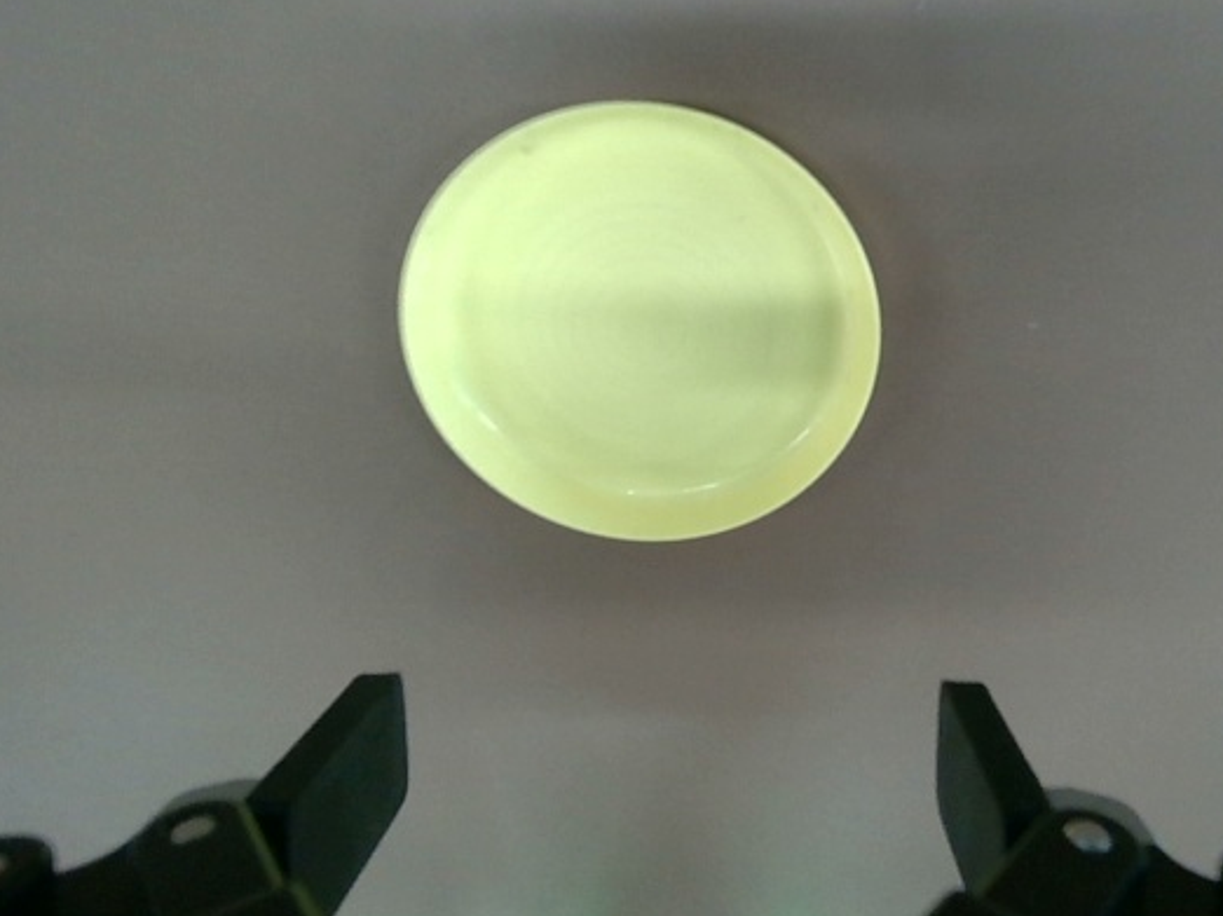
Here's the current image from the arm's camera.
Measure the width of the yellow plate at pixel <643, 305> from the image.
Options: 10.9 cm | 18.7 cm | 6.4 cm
18.7 cm

